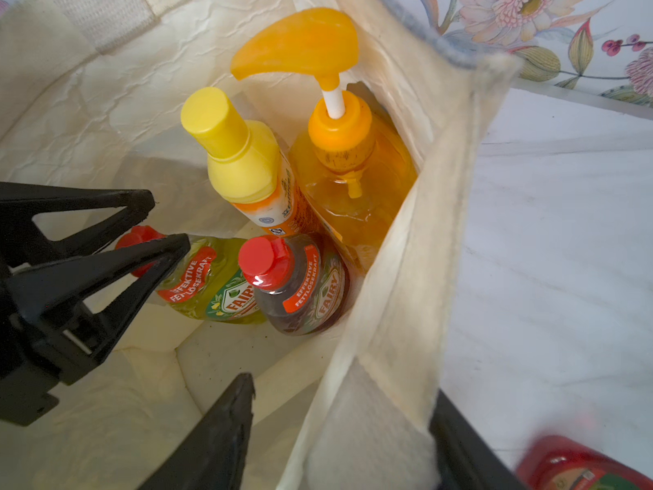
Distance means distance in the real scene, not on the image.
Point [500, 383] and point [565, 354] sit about 6.9 cm from each other.
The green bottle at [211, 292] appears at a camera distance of 22.0 cm.
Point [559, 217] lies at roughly 31.1 cm from the camera.
